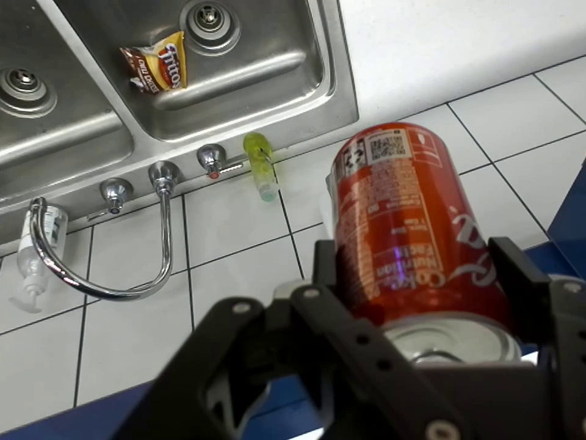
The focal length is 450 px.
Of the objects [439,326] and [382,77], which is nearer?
[439,326]

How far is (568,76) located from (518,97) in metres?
0.118

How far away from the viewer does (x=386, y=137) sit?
0.580ft

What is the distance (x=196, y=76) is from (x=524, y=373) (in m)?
0.902

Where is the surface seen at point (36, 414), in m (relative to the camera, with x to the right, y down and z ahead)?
(-0.381, 0.291, 0.704)

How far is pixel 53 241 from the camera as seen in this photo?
84.6 cm

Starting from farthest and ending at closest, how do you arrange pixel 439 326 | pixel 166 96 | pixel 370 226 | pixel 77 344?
pixel 166 96
pixel 77 344
pixel 370 226
pixel 439 326

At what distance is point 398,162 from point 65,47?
2.718ft

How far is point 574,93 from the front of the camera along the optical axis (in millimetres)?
847

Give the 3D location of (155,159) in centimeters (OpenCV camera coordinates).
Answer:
(-26.3, -11.6, 88.9)

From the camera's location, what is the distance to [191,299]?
2.514ft

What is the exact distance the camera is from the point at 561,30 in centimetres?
85.9

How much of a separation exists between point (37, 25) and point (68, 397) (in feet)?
1.969

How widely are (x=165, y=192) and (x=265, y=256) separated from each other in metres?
0.247

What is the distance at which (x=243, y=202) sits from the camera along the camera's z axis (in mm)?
883

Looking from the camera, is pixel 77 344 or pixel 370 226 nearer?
pixel 370 226

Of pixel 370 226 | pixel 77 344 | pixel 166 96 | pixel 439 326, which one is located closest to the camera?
pixel 439 326

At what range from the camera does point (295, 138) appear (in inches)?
35.39

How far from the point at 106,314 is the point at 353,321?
77.7 cm

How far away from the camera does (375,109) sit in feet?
2.946

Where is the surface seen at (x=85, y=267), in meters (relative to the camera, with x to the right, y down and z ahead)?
(-0.390, 0.090, 0.883)

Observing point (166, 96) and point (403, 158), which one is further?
point (166, 96)

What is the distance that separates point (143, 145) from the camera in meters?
0.882
